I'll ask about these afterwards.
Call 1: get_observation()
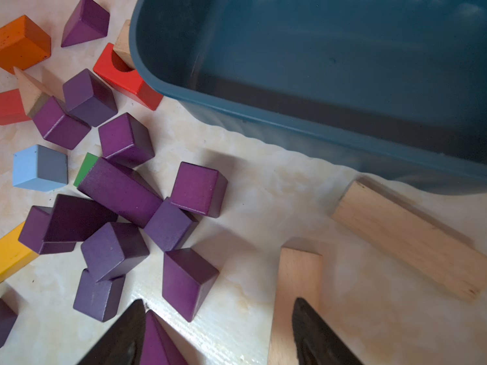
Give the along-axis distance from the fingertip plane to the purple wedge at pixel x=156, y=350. It's 25 millimeters.
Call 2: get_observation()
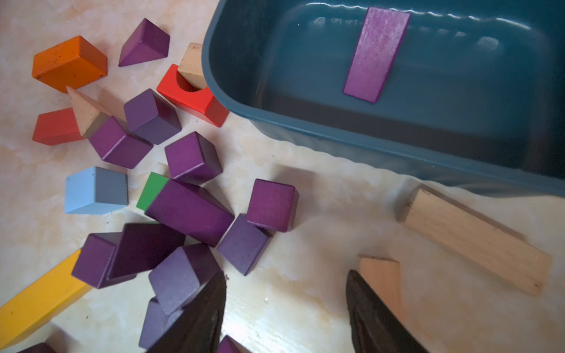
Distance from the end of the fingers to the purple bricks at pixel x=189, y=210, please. The fingertips are 92 millimeters from the purple bricks at pixel x=189, y=210.
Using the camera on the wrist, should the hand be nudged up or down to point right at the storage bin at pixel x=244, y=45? It's up.
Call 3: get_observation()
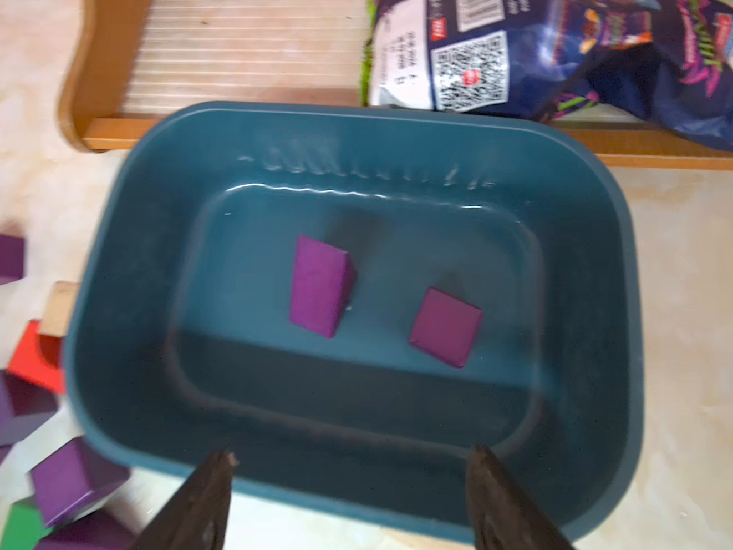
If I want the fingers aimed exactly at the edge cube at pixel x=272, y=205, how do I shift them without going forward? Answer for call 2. You'd go 9 millimeters to the left and 8 millimeters up.
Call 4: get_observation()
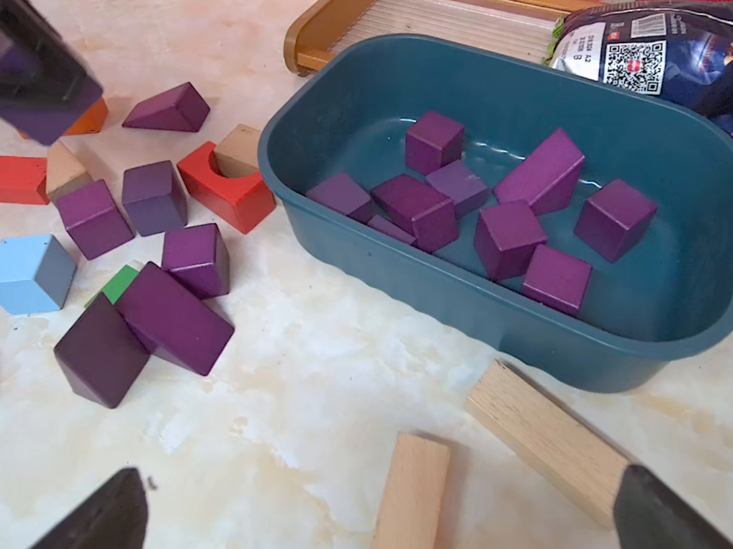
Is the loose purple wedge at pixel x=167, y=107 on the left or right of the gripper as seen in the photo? Confirmed: left.
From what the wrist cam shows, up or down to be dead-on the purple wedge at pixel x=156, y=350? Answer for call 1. Down, in its own frame.
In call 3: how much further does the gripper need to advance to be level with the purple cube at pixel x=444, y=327 Around 90 millimeters forward.
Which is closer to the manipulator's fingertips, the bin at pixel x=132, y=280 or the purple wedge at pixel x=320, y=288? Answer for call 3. Nearer: the purple wedge
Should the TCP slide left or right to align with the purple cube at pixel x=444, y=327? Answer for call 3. My answer: right.
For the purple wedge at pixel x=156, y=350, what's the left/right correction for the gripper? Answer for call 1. 42 millimeters to the left or so.
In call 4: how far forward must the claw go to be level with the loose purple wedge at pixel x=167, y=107 302 millimeters forward.
